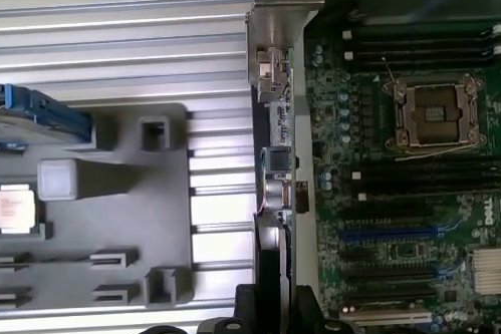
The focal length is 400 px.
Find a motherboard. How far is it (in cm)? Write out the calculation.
Location: (439, 120)
Opposite edges: (435, 24), (442, 332)
Span in pixels = sqrt((442 - 435)^2 + (332 - 24)^2) = 308 px
Actual span ≈ 30.4 cm
Depth = focal length * actual span / span in pixels = 400 * 30.4 / 308 = 39.5 cm
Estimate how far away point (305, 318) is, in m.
0.127
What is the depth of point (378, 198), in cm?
39.1
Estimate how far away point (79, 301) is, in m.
0.406
